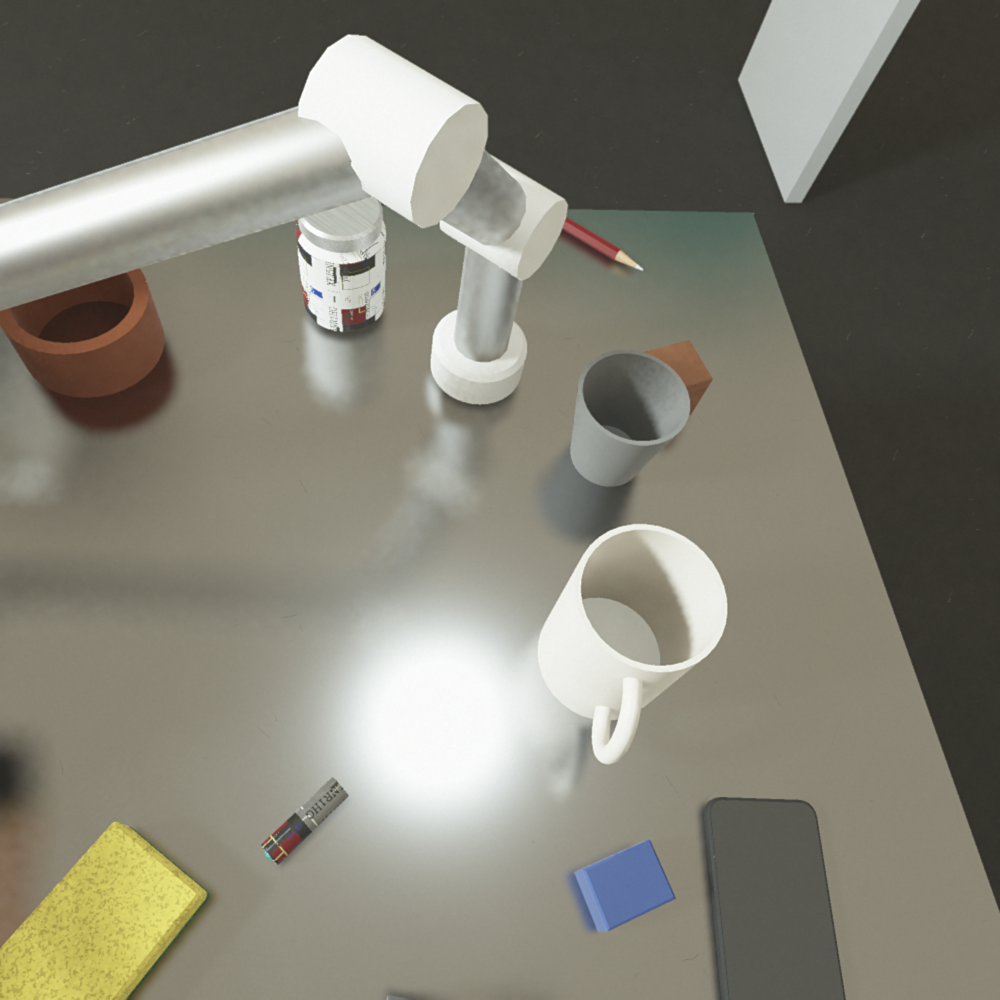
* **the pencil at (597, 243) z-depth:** 681 millimetres
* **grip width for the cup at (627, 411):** 91 millimetres
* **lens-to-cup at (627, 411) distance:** 586 millimetres
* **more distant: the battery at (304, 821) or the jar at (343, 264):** the jar
